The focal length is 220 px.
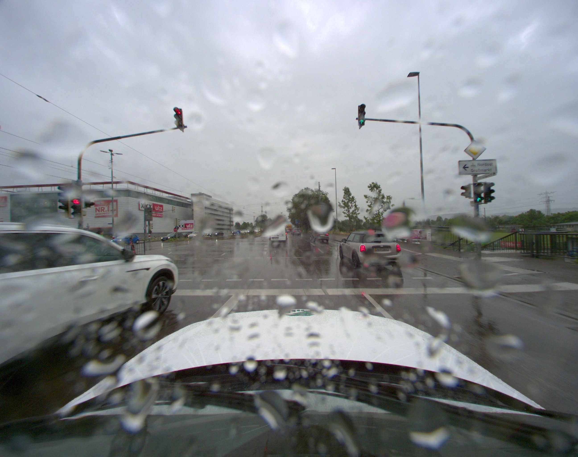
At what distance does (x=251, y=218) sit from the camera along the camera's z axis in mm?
35340

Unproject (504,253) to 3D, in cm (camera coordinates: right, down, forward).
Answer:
(998, 121, 1023)

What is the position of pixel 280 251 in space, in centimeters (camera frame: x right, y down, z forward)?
(-116, 217, 1981)

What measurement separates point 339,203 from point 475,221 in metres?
28.1

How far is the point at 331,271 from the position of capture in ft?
25.1

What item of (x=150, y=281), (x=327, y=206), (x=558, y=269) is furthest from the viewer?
(x=327, y=206)

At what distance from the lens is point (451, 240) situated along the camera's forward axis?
12395mm

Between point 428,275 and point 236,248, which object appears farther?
point 236,248

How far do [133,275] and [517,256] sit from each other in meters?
13.4

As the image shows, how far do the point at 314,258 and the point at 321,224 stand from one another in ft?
158

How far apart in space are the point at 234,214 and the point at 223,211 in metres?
1.61

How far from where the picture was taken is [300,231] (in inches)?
1694

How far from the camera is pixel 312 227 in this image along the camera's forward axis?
59.1 meters

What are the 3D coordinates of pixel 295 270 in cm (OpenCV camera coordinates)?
(8, 156, 784)

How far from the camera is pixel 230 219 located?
34.5 m

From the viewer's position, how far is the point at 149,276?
3637mm

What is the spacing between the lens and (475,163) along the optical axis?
8918 mm

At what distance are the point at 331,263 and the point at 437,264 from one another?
4.02m

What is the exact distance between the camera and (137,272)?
340cm

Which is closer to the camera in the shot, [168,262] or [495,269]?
[168,262]

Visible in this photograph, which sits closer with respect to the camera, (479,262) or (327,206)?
(479,262)

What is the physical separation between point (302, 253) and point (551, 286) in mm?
10000

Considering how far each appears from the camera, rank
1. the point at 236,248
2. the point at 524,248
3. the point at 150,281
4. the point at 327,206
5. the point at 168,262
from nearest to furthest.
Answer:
the point at 150,281 → the point at 168,262 → the point at 524,248 → the point at 236,248 → the point at 327,206
